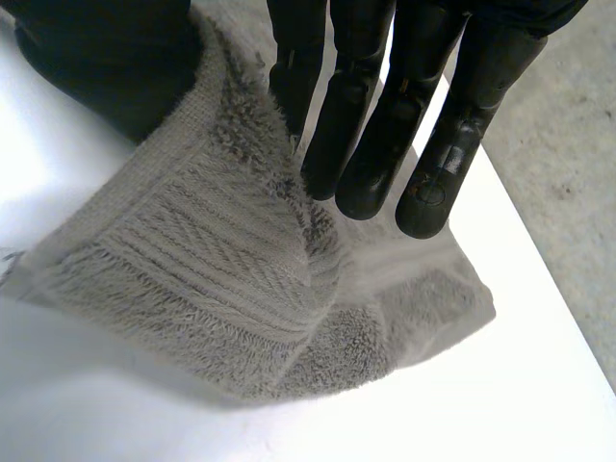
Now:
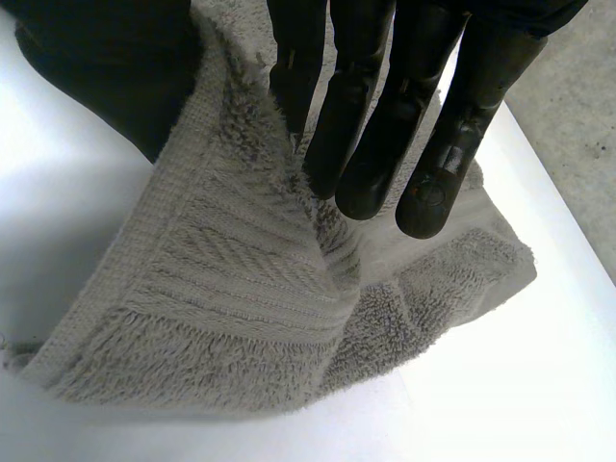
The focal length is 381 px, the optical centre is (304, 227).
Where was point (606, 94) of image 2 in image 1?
[571, 140]
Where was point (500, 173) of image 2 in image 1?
[469, 211]
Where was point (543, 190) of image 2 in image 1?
[511, 227]
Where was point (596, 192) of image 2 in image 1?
[560, 232]
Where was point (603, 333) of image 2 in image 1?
[561, 370]
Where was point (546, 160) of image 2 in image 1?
[515, 198]
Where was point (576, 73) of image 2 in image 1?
[544, 118]
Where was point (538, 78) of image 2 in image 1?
[510, 120]
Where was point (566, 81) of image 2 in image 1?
[535, 125]
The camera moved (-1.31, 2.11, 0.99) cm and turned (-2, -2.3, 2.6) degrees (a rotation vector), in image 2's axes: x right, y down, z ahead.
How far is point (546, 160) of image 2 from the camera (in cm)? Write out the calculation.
In image 1: (515, 198)
Lens distortion: small
Corrected for the turn = (515, 198) rotated by (2, 2.3, -2.6) degrees = (534, 174)
Parallax in y = 174 − 160 = 14 px
Pixels from centre = 174 − 227 = -53 px
Depth = (focal length × move down − pixels from centre × move ahead) / parallax = (381 × 2.11 − (-53) × 0.99) / 14 = (803.91 − (-52.47)) / 14 = 856.38 / 14 = 61.2 cm
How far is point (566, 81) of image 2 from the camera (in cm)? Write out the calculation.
In image 1: (535, 125)
Lens distortion: small
Corrected for the turn = (535, 125) rotated by (2, 2.3, -2.6) degrees = (554, 97)
Parallax in y = 97 − 81 = 16 px
Pixels from centre = 97 − 227 = -130 px
Depth = (focal length × move down − pixels from centre × move ahead) / parallax = (381 × 2.11 − (-130) × 0.99) / 16 = (803.91 − (-128.7)) / 16 = 932.61 / 16 = 58.3 cm
